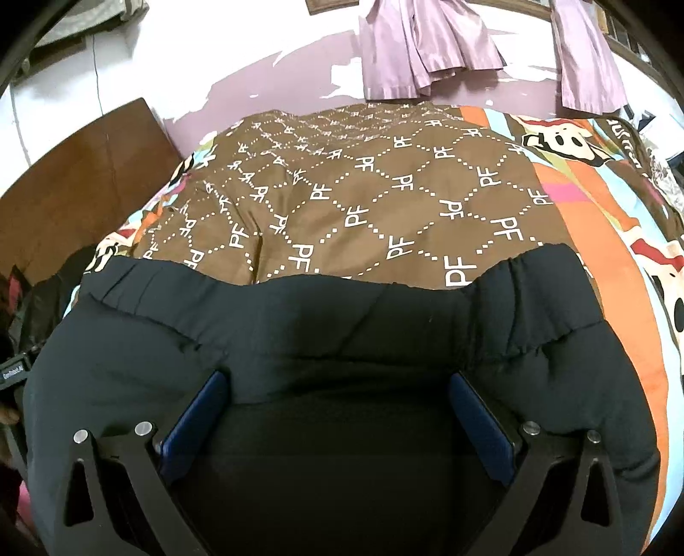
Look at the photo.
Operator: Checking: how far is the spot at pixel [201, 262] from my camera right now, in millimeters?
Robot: It's about 286 mm away.
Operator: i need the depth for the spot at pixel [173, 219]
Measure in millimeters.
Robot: The camera is 353 mm from the spot at pixel [173, 219].
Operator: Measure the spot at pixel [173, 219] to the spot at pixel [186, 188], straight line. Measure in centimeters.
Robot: approx 34.9 cm
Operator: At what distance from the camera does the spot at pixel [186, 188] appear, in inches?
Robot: About 23.9 in.
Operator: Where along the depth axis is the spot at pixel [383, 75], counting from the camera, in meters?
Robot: 0.625 m from the camera.
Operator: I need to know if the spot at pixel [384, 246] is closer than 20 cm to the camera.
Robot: No
